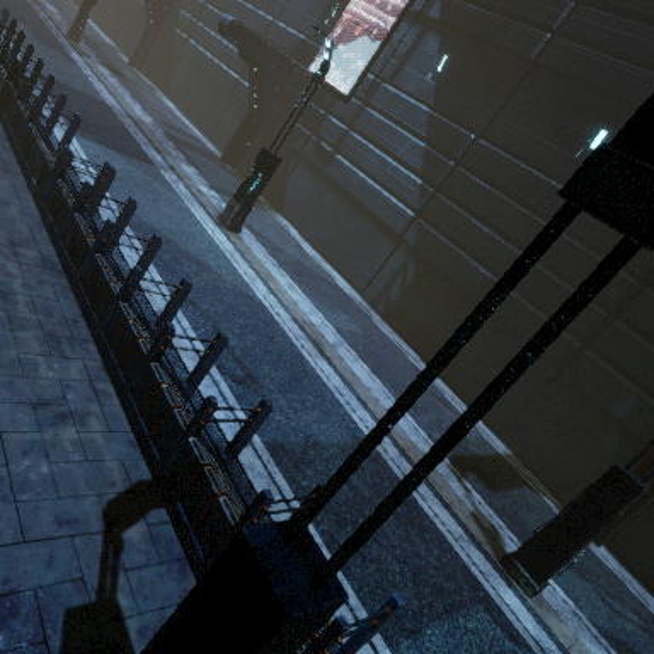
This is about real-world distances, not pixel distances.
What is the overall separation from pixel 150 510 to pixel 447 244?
1243 cm

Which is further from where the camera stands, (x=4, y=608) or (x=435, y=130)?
(x=435, y=130)

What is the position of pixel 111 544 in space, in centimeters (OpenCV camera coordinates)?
(-208, 205, 518)

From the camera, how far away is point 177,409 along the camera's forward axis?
6.16 m

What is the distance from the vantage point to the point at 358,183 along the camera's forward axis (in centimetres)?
1842

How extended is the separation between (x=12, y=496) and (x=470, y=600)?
249 inches

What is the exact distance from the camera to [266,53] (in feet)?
65.4

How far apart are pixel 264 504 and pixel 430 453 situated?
9.99 ft

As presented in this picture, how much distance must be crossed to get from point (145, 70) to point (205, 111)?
24.5ft

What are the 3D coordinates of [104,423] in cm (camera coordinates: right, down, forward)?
(-266, 113, 632)

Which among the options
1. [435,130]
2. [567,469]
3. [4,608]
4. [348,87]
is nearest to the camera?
[4,608]

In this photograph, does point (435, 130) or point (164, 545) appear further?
point (435, 130)

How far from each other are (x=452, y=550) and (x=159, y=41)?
98.1ft

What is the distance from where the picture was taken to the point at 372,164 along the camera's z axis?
18.2m

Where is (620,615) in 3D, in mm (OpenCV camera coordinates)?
(5176, 5118, 10830)

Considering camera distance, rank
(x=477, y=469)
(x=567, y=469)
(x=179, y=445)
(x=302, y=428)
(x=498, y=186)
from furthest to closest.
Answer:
1. (x=498, y=186)
2. (x=567, y=469)
3. (x=477, y=469)
4. (x=302, y=428)
5. (x=179, y=445)

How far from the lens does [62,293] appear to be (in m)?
7.80

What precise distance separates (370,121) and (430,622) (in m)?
15.5

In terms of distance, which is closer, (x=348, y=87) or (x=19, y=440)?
(x=19, y=440)

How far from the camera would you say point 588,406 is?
13684 mm

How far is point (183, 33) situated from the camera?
27.0 metres

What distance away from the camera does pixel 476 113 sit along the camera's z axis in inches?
642

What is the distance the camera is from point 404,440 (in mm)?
11094
